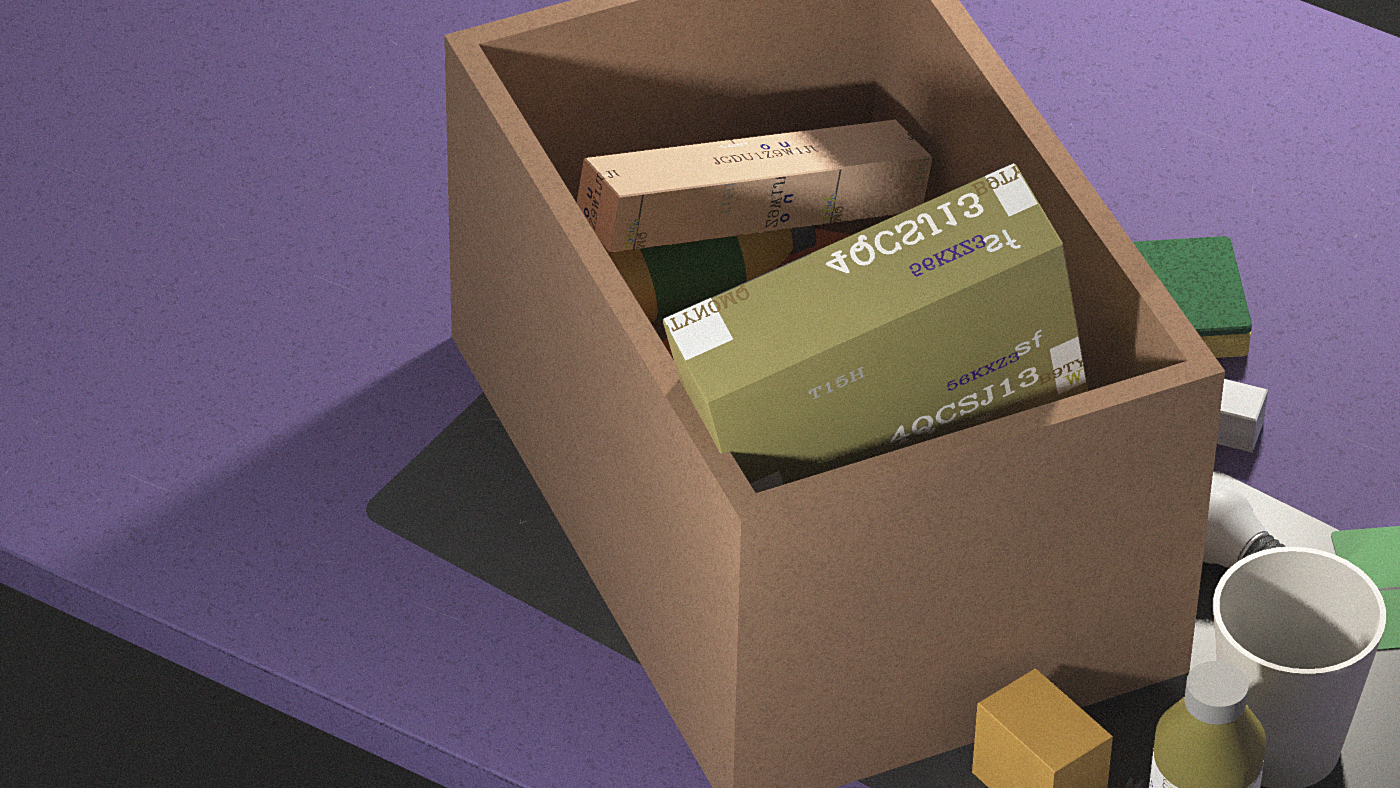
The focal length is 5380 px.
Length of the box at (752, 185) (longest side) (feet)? 0.6 ft.
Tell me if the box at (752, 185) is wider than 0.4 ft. No.
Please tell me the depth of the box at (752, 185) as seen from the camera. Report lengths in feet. 9.3 ft.
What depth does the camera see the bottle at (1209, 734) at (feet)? 8.6 ft.
